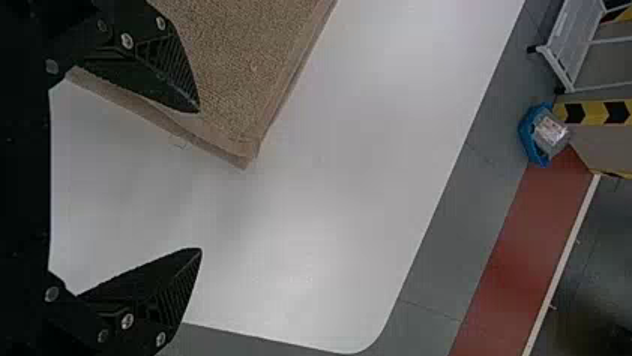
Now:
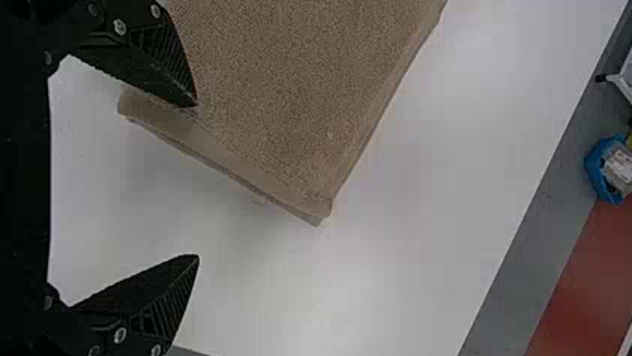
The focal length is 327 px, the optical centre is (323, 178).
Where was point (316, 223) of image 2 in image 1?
[242, 165]
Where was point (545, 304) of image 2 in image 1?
[486, 260]
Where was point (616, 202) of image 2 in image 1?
[544, 164]
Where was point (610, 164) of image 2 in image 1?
[539, 129]
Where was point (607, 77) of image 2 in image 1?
[536, 48]
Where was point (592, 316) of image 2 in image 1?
[524, 267]
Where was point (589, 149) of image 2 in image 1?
[522, 115]
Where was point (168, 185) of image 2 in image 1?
[63, 123]
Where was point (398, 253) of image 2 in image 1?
[332, 197]
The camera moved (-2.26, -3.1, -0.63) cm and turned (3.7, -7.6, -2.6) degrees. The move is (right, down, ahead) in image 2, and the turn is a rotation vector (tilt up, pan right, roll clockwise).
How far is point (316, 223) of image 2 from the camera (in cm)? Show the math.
Match in image 1: (242, 165)
Lens distortion: small
Without the rotation = (242, 165) rotated by (-3.7, 7.6, 2.6) degrees = (287, 184)
Disparity in y = 184 − 223 = -39 px
Pixels from centre = 184 − 178 = 6 px
Depth = (focal length × move down − pixels from centre × move ahead) / disparity = (327 × (-3.1) − 6 × (-0.63)) / (-39) = (-1013.7 − (-3.78)) / (-39) = -1009.92 / (-39) = 25.9 cm
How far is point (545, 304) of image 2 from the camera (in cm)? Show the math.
Match in image 1: (486, 260)
Lens distortion: small
Without the rotation = (486, 260) rotated by (-3.7, 7.6, 2.6) degrees = (544, 300)
Disparity in y = 300 − 304 = -4 px, too small to triangulate
Estimated depth ≈ 168.6 cm
